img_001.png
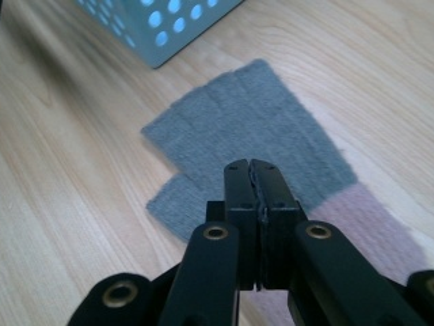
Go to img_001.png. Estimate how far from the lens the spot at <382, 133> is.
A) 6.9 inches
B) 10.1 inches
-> A) 6.9 inches
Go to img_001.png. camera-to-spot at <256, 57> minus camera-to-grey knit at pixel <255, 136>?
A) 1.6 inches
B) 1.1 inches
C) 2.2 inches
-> B) 1.1 inches
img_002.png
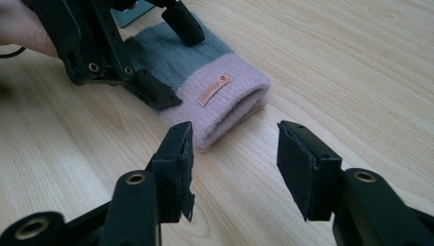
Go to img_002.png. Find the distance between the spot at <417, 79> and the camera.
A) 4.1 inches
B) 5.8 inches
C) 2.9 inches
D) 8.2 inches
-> D) 8.2 inches
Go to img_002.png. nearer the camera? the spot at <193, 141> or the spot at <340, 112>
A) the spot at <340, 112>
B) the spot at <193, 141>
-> B) the spot at <193, 141>
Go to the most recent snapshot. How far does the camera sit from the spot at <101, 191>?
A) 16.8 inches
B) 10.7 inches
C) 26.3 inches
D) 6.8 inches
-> D) 6.8 inches
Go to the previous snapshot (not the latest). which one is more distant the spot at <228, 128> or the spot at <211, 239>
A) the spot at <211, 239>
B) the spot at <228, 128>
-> B) the spot at <228, 128>
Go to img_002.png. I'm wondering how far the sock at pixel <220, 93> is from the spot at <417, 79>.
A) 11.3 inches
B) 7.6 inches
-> B) 7.6 inches
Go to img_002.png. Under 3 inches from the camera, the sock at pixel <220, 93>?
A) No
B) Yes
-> A) No
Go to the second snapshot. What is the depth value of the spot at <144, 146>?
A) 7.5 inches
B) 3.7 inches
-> A) 7.5 inches
